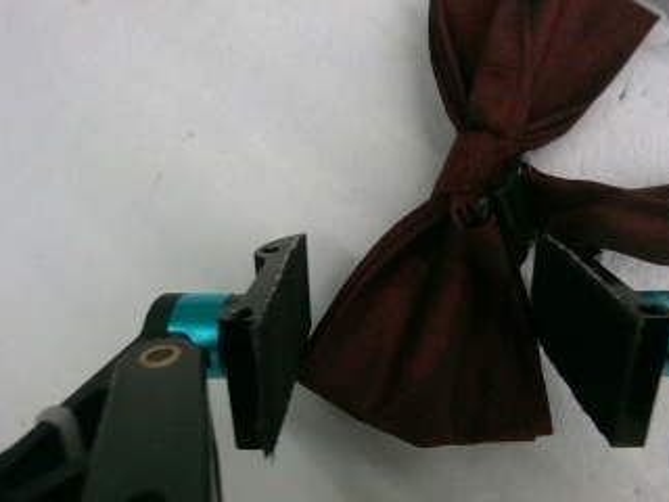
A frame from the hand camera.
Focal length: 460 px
- Need depth of the point at 90,218 from the camera.
(A) 0.090m (B) 0.134m
- B
- From where the camera is, is the point at 345,151 the more distant one compared to the point at 304,377?
(A) Yes (B) No
- A
- How far is the point at 519,394 from where the picture was taken?
(A) 0.329m (B) 0.085m (C) 0.647m (D) 0.167m
- B
- Check: the point at 249,442 nearer than 0.032m to camera?
(A) Yes (B) No
- B
- Check whether the distance from the camera to the point at 212,118 is below 0.2m.
(A) No (B) Yes
- B
